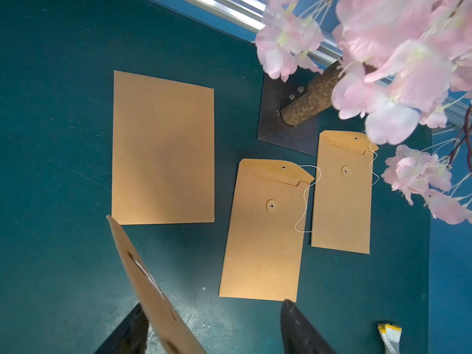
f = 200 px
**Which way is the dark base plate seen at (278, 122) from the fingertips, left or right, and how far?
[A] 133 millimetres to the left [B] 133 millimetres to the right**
B

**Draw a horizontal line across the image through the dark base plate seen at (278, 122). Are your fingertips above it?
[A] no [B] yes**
A

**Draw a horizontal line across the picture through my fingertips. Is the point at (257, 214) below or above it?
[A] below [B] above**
B

